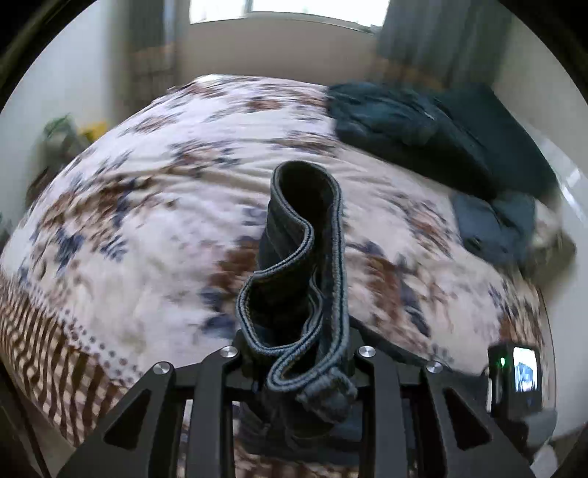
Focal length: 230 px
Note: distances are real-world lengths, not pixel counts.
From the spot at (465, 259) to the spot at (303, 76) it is 61.9 inches.
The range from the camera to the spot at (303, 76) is 50.8 inches.
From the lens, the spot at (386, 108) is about 27.3 inches away.
